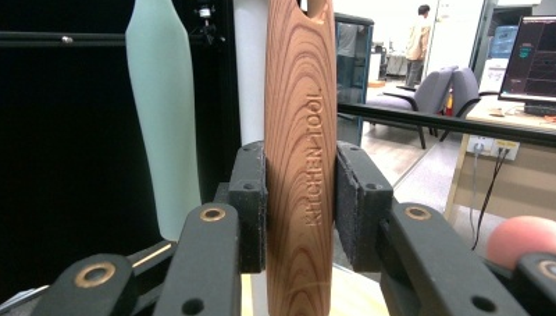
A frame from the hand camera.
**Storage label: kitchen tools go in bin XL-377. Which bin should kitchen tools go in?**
Kitchen tools should go in bin XL-377.

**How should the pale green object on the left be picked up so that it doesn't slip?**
Grip it firmly around its middle with even pressure from both sides.

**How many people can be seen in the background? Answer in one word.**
One

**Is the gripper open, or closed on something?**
Closed on something

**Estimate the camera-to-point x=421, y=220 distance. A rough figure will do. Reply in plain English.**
7 cm from the camera.

